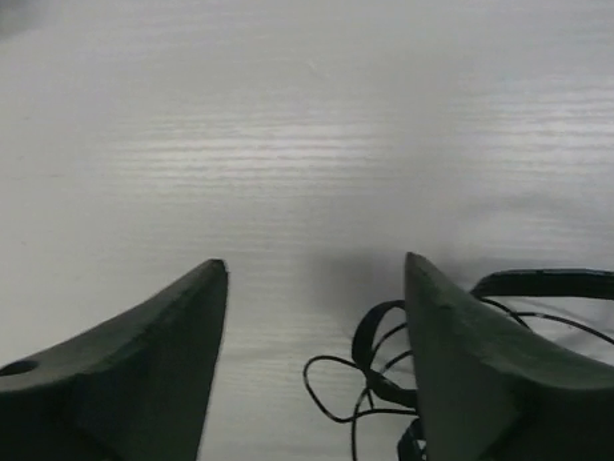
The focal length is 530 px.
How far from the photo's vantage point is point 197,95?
0.203 m

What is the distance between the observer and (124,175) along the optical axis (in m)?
0.214

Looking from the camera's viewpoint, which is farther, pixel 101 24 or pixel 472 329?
pixel 101 24

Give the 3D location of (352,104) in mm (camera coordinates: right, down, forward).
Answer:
(17, -46, 189)

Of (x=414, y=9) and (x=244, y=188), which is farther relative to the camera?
(x=244, y=188)

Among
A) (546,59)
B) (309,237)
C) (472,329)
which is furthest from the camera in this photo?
(309,237)

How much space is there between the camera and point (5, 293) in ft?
0.769

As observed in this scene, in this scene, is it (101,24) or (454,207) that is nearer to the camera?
(454,207)

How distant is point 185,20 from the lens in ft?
0.660

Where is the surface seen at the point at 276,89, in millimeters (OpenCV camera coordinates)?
(-11, -53, 195)

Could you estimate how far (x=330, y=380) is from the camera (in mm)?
201

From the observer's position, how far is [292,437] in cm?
20.8

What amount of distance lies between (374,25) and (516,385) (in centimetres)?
15.3

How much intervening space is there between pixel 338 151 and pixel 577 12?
0.306 ft

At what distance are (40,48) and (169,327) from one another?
17.3 centimetres

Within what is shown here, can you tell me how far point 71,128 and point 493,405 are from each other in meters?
0.203

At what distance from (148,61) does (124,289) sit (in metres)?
0.092

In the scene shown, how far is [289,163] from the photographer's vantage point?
0.197 metres

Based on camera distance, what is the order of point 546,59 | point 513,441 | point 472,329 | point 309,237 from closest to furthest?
point 513,441
point 472,329
point 546,59
point 309,237

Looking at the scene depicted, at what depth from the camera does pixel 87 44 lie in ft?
0.698

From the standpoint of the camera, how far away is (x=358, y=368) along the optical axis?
19.7 cm

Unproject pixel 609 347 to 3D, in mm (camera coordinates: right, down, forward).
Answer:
(103, 40, 175)

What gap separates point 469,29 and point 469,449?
0.143m
